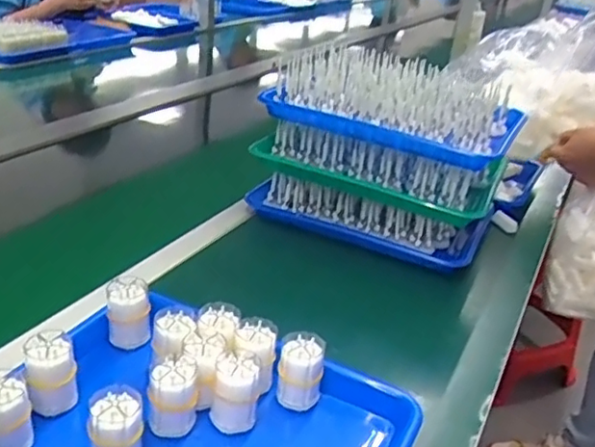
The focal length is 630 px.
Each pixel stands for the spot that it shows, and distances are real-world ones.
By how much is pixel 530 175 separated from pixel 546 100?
217 millimetres

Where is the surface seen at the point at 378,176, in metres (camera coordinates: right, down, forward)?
(0.110, -0.063, 0.855)

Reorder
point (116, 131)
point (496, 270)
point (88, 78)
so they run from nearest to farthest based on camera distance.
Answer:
point (496, 270) < point (88, 78) < point (116, 131)

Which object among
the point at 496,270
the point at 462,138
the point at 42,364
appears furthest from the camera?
the point at 496,270

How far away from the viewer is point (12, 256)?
184.6cm

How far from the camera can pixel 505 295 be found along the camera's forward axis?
2.780 feet

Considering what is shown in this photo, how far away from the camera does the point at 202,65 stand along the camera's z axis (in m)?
2.509

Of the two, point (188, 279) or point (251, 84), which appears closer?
point (188, 279)

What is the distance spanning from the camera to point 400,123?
0.806 m

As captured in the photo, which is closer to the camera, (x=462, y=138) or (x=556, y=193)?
(x=462, y=138)

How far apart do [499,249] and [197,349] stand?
589 millimetres

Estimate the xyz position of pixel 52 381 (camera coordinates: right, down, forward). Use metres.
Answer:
(-0.203, 0.131, 0.524)

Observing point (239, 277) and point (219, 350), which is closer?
point (219, 350)

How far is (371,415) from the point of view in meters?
0.576

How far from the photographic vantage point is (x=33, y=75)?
1.767 metres

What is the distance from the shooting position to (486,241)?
98.1 centimetres

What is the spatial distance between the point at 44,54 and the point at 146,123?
93.6 cm

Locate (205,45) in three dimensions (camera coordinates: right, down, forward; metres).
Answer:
(-0.362, -0.699, 2.485)

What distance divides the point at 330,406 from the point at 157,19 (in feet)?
6.520

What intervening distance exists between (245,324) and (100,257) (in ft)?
4.519

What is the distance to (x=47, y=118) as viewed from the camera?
96.43 inches

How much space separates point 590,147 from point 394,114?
1.190ft

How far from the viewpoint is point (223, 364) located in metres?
0.529
